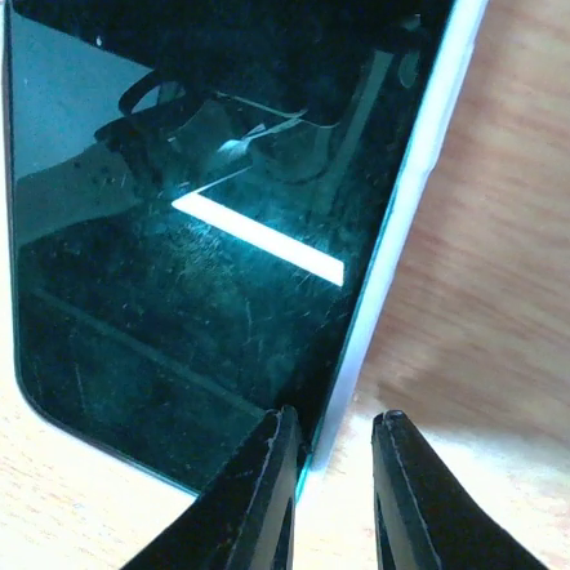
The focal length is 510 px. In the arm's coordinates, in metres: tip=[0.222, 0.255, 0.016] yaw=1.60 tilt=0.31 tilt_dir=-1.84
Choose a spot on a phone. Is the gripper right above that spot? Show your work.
Phone: pixel (227, 119)
Spot straight below the gripper: (337, 430)
Offset right in the image ≈ -0.018 m
Offset up in the image ≈ 0.057 m
Image right, in the arm's axes = (cos(yaw), sin(yaw)) = (cos(1.60), sin(1.60)) = (-0.029, 1.000)
Image up, in the arm's axes = (-sin(yaw), cos(yaw)) = (-1.000, -0.029)
Move = offset right × image right + offset up × image up = -0.018 × (-0.029, 1.000) + 0.057 × (-1.000, -0.029) = (-0.056, -0.020) m
New position = tip + move = (0.222, 0.255) + (-0.056, -0.020) = (0.166, 0.235) m
Length of the move = √((-0.056)² + (-0.020)²) = 0.059 m
Lined up (within 0.02 m)? 0.059 ≥ 0.02, so no
